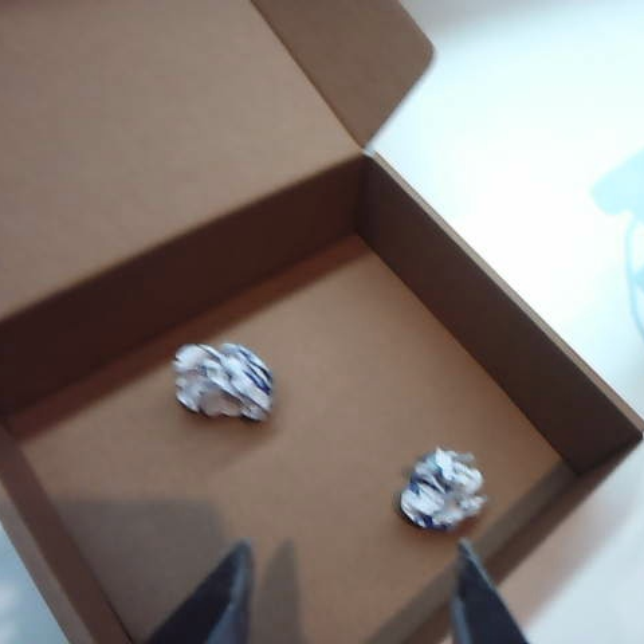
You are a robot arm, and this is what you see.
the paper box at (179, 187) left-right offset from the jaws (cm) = left: 9.7
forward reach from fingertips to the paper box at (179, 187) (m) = 0.202
